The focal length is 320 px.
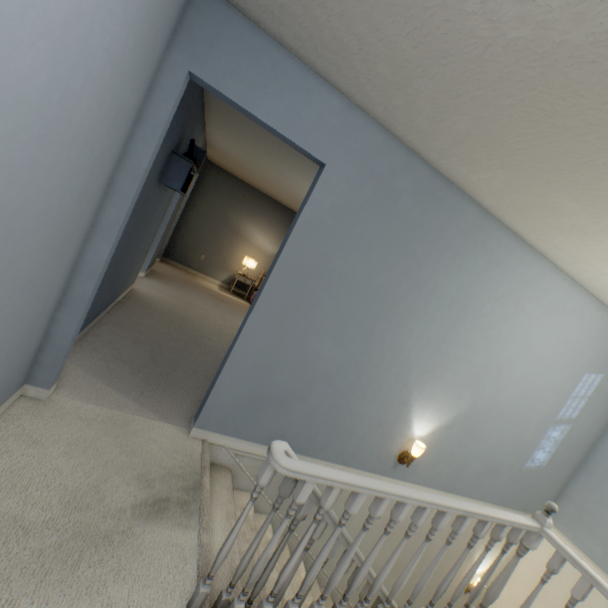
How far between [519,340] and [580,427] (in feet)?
5.58

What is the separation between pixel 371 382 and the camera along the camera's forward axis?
262 cm

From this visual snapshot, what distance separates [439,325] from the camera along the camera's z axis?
265 cm

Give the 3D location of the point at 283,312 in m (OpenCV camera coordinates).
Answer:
(-0.14, 0.07, 2.25)

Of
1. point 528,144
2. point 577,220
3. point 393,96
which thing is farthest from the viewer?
point 577,220

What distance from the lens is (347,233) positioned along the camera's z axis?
2222 millimetres

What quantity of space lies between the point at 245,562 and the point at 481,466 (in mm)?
2912

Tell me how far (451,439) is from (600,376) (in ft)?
6.38

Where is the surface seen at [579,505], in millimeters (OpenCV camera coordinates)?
(3239, 2364, 3651)

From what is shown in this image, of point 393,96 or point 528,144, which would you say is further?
point 393,96

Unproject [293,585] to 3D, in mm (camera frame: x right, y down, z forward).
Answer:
(-81, 2140, 2392)

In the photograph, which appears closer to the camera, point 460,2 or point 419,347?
point 460,2

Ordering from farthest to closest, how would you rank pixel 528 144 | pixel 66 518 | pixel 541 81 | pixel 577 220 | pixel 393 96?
pixel 577 220 → pixel 393 96 → pixel 528 144 → pixel 66 518 → pixel 541 81

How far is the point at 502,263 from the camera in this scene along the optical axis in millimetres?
2656

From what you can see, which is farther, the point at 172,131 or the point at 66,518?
the point at 172,131

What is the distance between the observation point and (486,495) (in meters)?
3.44

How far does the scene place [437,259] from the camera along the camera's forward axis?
2474 mm

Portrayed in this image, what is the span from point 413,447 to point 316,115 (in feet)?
9.03

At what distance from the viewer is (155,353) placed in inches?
126

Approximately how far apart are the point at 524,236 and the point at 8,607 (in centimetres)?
353

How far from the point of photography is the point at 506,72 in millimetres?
1241

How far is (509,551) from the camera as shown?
12.7 ft

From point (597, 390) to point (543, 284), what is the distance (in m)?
1.73
